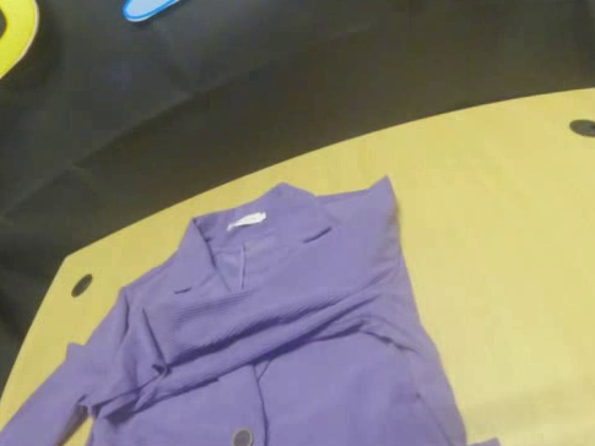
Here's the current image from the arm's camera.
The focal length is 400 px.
I need to know which of the surface at (372, 68) and the surface at (423, 289) is farther from the camera.
The surface at (372, 68) is further away.
Range to the surface at (324, 71)?
That's 55 centimetres.
What's the z-distance of the surface at (429, 112) from the camera?
It's about 60 centimetres away.
Is the surface at (255, 59) more than 30 centimetres from where the picture was taken? (Y/N)
Y
Tell me the distance from the viewpoint to the surface at (222, 12).
Around 48 centimetres.
If I drew a straight line from the surface at (115, 229) to the surface at (423, 289), how long would it be?
approx 67 centimetres
what depth is the surface at (115, 229) at
It's 78 centimetres away.
how far between the surface at (255, 59) and the surface at (222, 12)
It comes to 10 centimetres.
